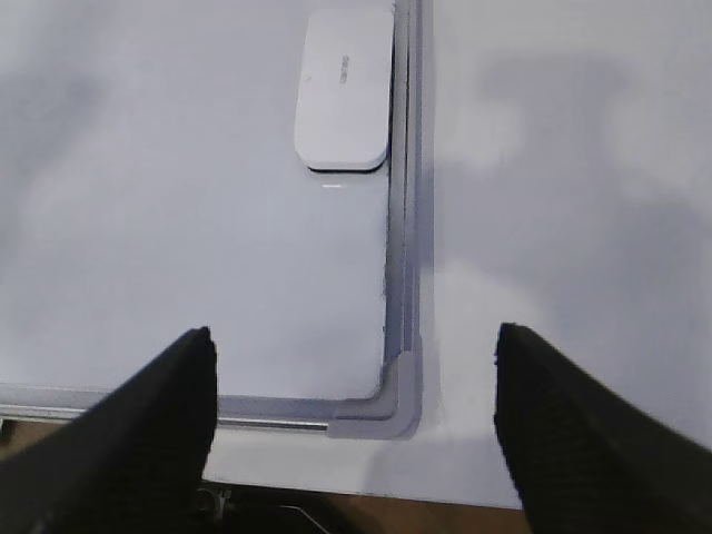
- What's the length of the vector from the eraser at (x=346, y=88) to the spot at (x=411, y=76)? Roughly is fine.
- Estimated: 57 millimetres.
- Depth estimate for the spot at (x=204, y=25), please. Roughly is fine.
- About 440 millimetres.
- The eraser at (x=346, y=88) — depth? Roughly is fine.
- It's roughly 369 millimetres from the lens.
